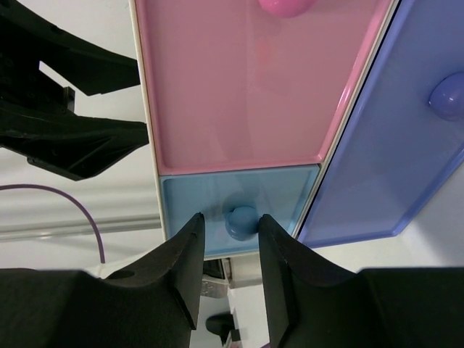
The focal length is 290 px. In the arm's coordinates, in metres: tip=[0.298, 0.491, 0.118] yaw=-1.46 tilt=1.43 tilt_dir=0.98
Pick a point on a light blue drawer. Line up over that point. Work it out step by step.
Light blue drawer: pixel (278, 192)
Where the gripper would land: (301, 214)
Offset right in the image ≈ 0.009 m, ignoring height (the point only appears left of the landing spot because of the viewpoint)
Offset up in the image ≈ 0.014 m
Image right, in the arm's axes = (cos(yaw), sin(yaw)) = (cos(-1.46), sin(-1.46)) = (0.111, -0.994)
Image up, in the arm's axes = (-sin(yaw), cos(yaw)) = (0.994, 0.111)
Move = offset right × image right + offset up × image up = 0.009 × (0.111, -0.994) + 0.014 × (0.994, 0.111) = (0.015, -0.007) m
Goal = tip + move = (0.298, 0.491) + (0.015, -0.007) = (0.313, 0.484) m
Length of the move = √(0.015² + (-0.007)²) = 0.017 m
Lined up to begin with (within 0.02 m)? 0.017 < 0.02, so yes
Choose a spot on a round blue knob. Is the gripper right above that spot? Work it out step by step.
Round blue knob: pixel (446, 98)
Where the gripper would land: (301, 214)
Offset right in the image ≈ 0.048 m
Offset up in the image ≈ 0.057 m
Image right, in the arm's axes = (cos(yaw), sin(yaw)) = (cos(-1.46), sin(-1.46)) = (0.111, -0.994)
Image up, in the arm's axes = (-sin(yaw), cos(yaw)) = (0.994, 0.111)
Move = offset right × image right + offset up × image up = 0.048 × (0.111, -0.994) + 0.057 × (0.994, 0.111) = (0.062, -0.041) m
Goal = tip + move = (0.298, 0.491) + (0.062, -0.041) = (0.360, 0.450) m
Length of the move = √(0.062² + (-0.041)²) = 0.074 m
Lined up (within 0.02 m)? 0.074 ≥ 0.02, so no
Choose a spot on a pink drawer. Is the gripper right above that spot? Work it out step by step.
Pink drawer: pixel (250, 86)
Where the gripper would land: (301, 214)
Offset right in the image ≈ 0.040 m, ignoring height (the point only appears left of the landing spot because of the viewpoint)
Offset up in the image ≈ 0.060 m
Image right, in the arm's axes = (cos(yaw), sin(yaw)) = (cos(-1.46), sin(-1.46)) = (0.111, -0.994)
Image up, in the arm's axes = (-sin(yaw), cos(yaw)) = (0.994, 0.111)
Move = offset right × image right + offset up × image up = 0.040 × (0.111, -0.994) + 0.060 × (0.994, 0.111) = (0.064, -0.033) m
Goal = tip + move = (0.298, 0.491) + (0.064, -0.033) = (0.362, 0.458) m
Length of the move = √(0.064² + (-0.033)²) = 0.072 m
Lined up (within 0.02 m)? 0.072 ≥ 0.02, so no
